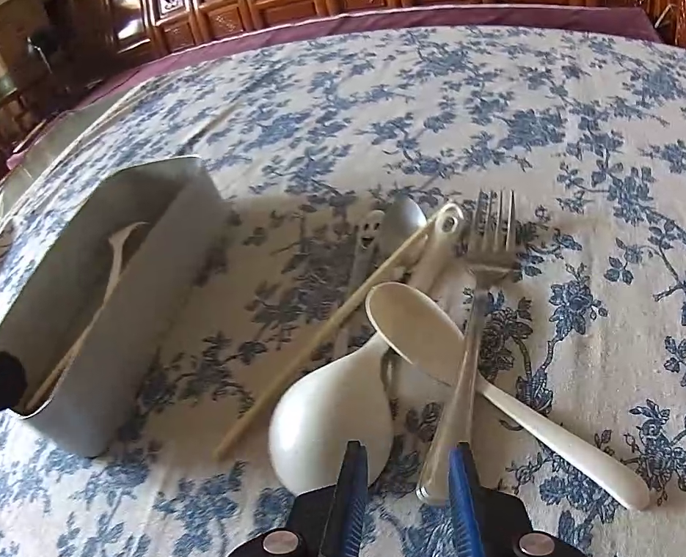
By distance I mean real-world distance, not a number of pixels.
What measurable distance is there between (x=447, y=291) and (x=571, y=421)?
9.3cm

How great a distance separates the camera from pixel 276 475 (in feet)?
0.619

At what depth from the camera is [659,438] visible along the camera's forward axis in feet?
0.487

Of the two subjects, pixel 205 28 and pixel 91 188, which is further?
pixel 205 28

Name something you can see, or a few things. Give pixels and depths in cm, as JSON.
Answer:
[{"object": "fork", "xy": [469, 327], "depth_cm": 20.4}, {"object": "tray", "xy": [130, 320], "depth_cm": 23.9}, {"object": "scoop", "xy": [321, 415], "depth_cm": 17.4}]

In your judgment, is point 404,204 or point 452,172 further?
point 452,172

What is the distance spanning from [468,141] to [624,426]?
0.776 ft

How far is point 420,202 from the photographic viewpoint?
0.285 m

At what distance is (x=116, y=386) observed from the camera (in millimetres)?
227

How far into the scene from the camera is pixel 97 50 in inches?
60.76

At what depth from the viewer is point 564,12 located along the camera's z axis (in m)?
0.828

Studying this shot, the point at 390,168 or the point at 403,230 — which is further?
the point at 390,168

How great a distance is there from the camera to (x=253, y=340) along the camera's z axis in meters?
0.246

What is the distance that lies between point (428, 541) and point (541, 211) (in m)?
0.199

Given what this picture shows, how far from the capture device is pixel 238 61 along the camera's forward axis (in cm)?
64.1

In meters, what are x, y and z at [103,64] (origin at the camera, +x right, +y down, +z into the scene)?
(-1.029, -0.931, 1.570)

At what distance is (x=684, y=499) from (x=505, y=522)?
0.119 metres

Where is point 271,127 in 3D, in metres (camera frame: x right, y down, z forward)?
(-0.072, -0.148, 0.423)
